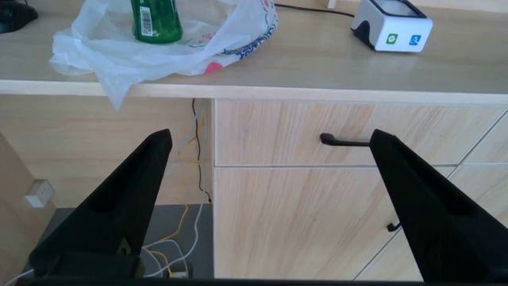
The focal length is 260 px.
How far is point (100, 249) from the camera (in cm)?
6.9
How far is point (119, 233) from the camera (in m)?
0.076
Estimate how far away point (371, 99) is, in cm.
35.1
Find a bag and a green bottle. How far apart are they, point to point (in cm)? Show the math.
Bag: pixel (228, 26), depth ≈ 31.9 cm
Green bottle: pixel (155, 27), depth ≈ 33.6 cm
Gap in the image plane ≈ 9.6 cm
Depth gap = 33.6 - 31.9 = 1.7 cm
Total distance = √(gap in the image plane² + depth gap²) = √(9.6² + 1.7²) = 9.7 cm
